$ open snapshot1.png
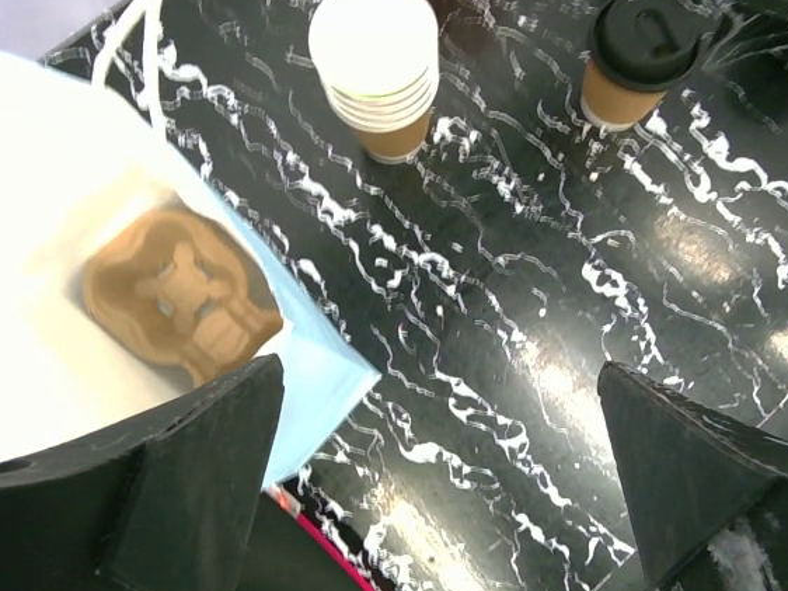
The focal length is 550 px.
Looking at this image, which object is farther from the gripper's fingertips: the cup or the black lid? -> The black lid
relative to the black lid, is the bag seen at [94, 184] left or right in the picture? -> Left
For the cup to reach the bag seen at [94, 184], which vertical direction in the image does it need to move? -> Down
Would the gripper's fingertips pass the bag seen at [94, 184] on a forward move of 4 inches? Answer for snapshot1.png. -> No
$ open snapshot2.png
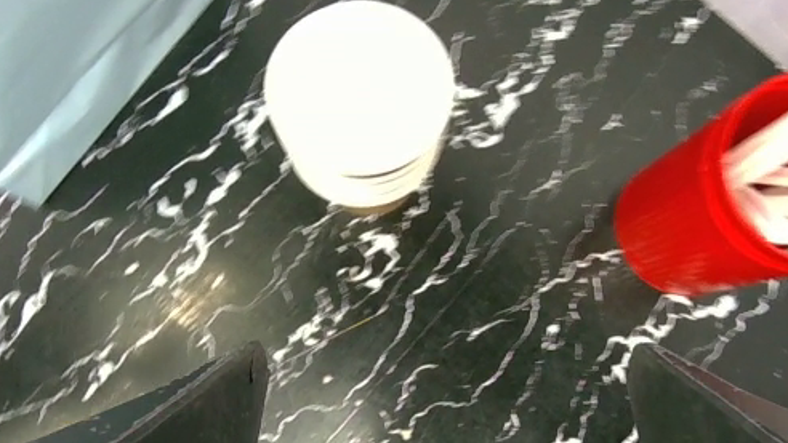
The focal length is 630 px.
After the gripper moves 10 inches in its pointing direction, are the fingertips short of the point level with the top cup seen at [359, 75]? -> No
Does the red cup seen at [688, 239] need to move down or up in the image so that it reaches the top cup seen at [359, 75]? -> Up
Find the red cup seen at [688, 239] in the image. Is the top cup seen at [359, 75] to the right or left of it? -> Left
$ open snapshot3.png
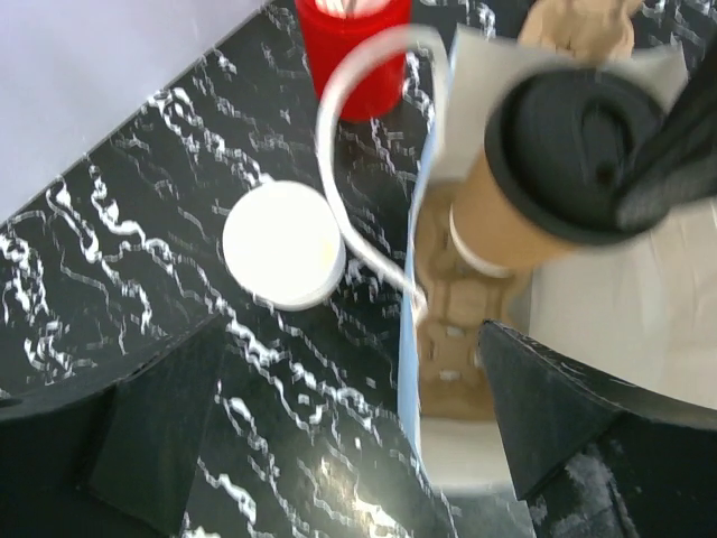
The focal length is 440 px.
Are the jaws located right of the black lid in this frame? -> No
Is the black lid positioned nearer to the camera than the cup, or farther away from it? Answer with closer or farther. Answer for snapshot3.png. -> Closer
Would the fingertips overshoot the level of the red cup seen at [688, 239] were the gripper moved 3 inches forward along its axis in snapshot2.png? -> No
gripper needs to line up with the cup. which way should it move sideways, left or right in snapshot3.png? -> Left
